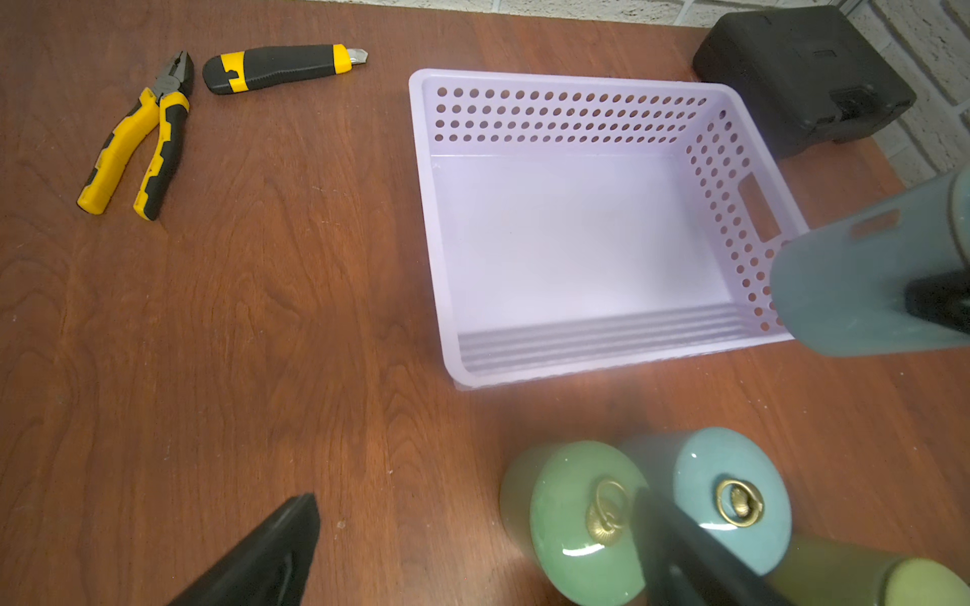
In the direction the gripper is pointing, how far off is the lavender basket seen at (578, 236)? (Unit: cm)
about 29.0 centimeters
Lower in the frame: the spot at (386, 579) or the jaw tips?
the spot at (386, 579)
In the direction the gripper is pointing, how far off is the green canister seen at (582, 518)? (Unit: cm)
about 5.5 centimeters
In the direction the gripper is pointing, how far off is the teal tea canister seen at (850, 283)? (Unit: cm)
about 9.4 centimeters
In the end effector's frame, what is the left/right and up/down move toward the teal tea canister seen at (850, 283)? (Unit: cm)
right by 18.6 centimeters, then up by 2.3 centimeters
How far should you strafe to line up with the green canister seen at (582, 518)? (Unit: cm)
right by 5.7 centimeters
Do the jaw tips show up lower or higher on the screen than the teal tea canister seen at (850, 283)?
lower
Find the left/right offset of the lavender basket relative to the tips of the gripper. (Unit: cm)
right by 10.6 centimeters
